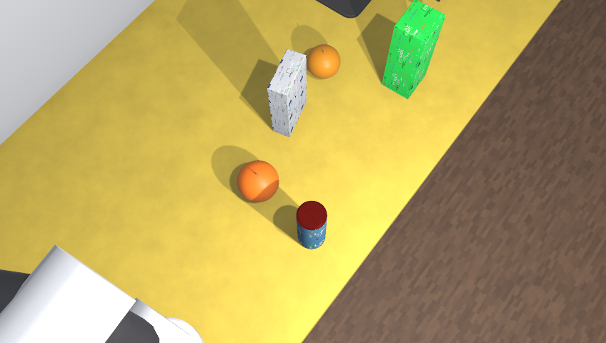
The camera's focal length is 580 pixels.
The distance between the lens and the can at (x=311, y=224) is 986 mm.
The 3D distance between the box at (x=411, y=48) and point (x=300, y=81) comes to 214 mm.
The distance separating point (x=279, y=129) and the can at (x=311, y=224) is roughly 269 mm.
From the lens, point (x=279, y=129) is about 1181 mm away.
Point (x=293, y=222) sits 1128 mm from the camera.
